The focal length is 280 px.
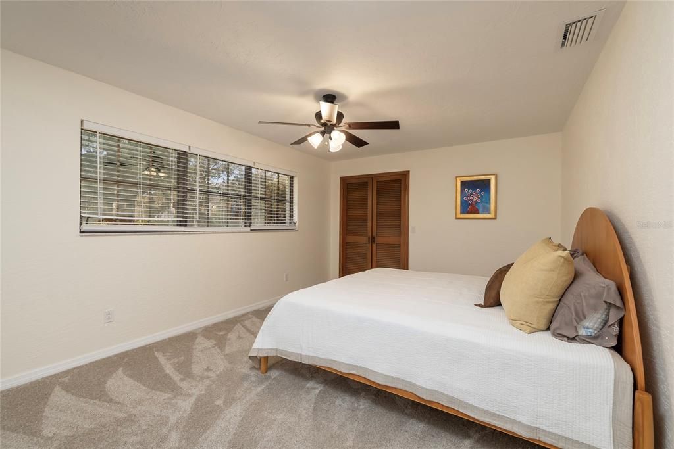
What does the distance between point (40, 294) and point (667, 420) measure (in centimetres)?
371

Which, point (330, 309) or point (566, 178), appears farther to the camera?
point (566, 178)

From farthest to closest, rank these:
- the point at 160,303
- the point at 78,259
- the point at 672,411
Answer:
the point at 160,303
the point at 78,259
the point at 672,411

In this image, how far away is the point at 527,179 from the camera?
12.4ft

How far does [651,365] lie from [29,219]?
3796mm

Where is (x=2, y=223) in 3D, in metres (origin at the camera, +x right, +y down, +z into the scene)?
(-2.32, -0.01, 1.97)

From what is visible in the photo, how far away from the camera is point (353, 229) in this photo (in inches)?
207

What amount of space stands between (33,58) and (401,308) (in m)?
3.21

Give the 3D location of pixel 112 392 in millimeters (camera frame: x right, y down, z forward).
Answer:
(-1539, 1154, 1947)

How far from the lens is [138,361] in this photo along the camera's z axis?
2.40 meters

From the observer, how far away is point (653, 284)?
4.05ft

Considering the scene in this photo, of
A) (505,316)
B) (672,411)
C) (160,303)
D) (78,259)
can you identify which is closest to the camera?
(672,411)

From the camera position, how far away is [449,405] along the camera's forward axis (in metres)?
1.50

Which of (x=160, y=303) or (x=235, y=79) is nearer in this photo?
(x=235, y=79)

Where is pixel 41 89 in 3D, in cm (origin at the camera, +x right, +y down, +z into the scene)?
(-223, -102, 214)

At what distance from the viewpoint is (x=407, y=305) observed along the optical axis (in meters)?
1.92

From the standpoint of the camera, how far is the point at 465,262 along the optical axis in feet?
13.7

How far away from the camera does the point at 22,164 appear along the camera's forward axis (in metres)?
2.05

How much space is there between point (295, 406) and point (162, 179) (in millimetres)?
2490

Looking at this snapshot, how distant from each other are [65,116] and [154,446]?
2478 millimetres

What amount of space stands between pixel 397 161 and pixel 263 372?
3.73 meters

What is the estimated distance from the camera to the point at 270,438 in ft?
5.09

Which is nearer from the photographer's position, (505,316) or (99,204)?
(505,316)
